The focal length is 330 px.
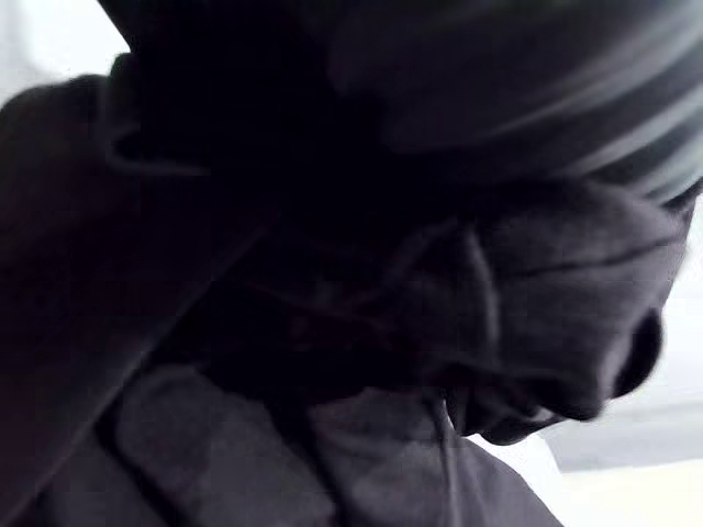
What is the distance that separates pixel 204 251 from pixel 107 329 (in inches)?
1.19

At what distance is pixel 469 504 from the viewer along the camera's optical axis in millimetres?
119

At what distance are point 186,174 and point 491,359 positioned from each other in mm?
75

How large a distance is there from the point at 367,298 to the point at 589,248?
4.3 centimetres

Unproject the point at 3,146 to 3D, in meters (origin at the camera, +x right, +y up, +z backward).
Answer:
(-0.067, 0.024, -0.062)

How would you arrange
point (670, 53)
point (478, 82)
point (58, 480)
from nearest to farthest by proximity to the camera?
point (670, 53) → point (478, 82) → point (58, 480)

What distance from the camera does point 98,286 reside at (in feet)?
0.227

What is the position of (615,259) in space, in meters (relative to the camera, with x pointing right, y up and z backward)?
(0.048, 0.003, -0.062)

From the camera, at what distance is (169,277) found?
0.066 meters

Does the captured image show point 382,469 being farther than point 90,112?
Yes

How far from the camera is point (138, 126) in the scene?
73 millimetres

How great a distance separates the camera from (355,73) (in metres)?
0.063

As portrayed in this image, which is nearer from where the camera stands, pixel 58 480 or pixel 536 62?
pixel 536 62

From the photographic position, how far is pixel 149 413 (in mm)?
82

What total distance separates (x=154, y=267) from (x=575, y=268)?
0.270ft

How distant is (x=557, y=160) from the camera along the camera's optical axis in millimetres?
77

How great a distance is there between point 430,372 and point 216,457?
2.59 inches

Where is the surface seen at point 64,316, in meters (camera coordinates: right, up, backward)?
(-0.061, -0.009, -0.069)

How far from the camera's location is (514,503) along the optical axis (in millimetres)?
151

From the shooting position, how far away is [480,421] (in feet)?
0.311

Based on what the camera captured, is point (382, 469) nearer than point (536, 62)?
No

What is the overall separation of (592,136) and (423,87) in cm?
3.4

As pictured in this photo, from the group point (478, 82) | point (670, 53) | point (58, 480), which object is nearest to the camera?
point (670, 53)
